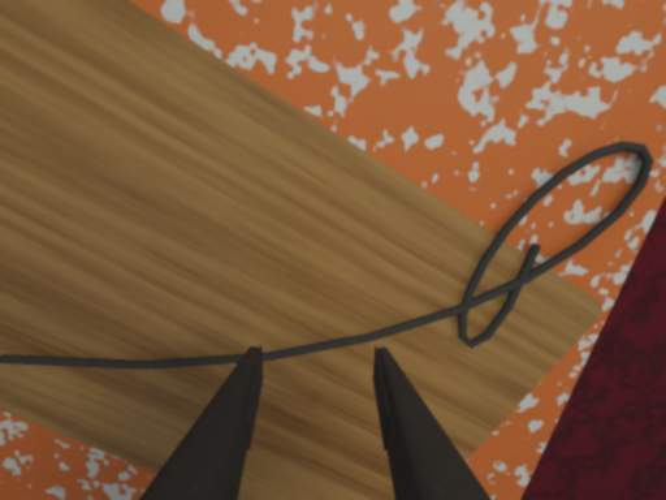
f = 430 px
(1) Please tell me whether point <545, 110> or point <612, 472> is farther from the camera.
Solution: point <612, 472>
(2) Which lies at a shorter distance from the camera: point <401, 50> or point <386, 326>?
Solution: point <401, 50>
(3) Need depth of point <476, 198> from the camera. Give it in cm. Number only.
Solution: 19.0
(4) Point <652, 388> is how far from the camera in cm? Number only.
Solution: 114.5
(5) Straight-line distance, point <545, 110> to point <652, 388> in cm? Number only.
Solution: 130.3
